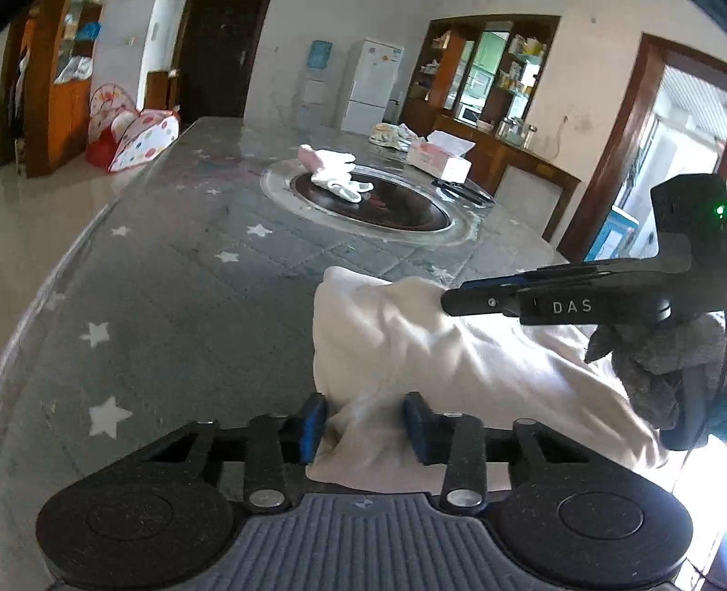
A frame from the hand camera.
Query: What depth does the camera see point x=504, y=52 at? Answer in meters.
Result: ~2.199 meters
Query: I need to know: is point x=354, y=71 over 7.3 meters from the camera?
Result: no
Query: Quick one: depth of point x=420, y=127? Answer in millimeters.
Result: ~3685 millimeters
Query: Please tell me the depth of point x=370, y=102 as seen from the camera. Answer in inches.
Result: ~133.8 inches
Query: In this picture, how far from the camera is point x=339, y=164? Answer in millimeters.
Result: ~466 millimeters
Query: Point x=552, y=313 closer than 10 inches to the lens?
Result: yes
